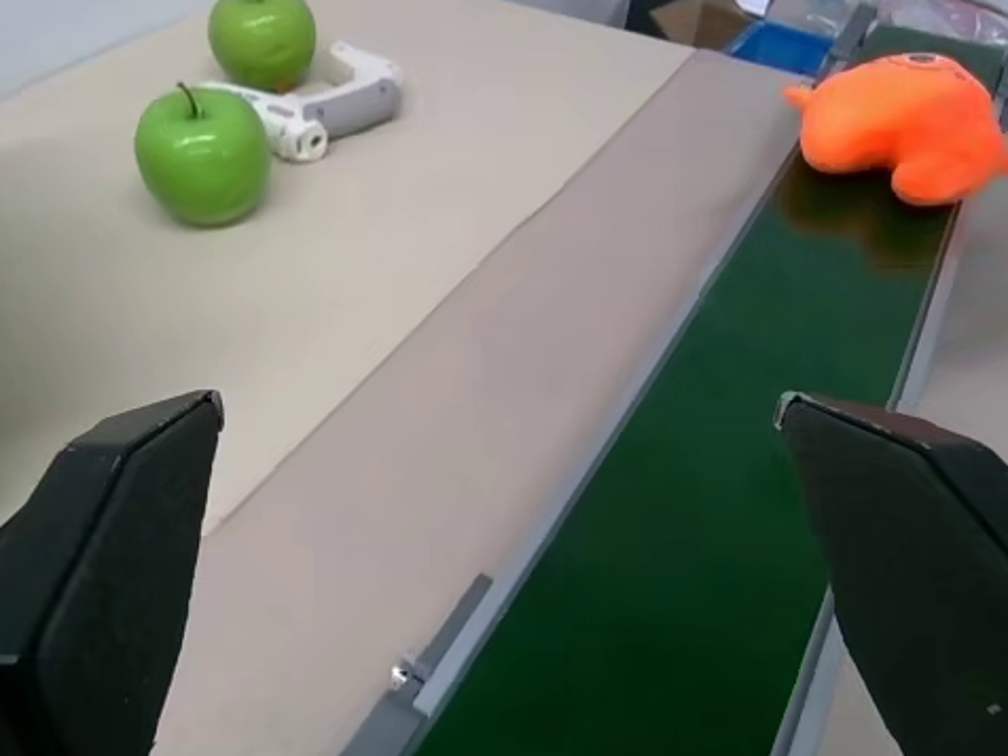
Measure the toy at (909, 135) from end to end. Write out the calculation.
Actual span ≈ 7.7 cm
Opposite edges: (883, 58), (934, 206)
Span in the image = √((934 − 883)² + (206 − 58)²) = 157 px
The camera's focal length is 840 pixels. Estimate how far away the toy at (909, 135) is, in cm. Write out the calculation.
Distance = focal length × actual span ÷ span in the image = 840 × 7.7 ÷ 157 = 41.2 cm
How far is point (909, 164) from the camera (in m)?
0.39
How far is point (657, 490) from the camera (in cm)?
27.4
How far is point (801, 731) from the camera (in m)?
0.22
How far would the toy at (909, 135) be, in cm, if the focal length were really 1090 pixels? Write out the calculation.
Distance = focal length × actual span ÷ span in the image = 1090 × 7.7 ÷ 157 = 53.5 cm
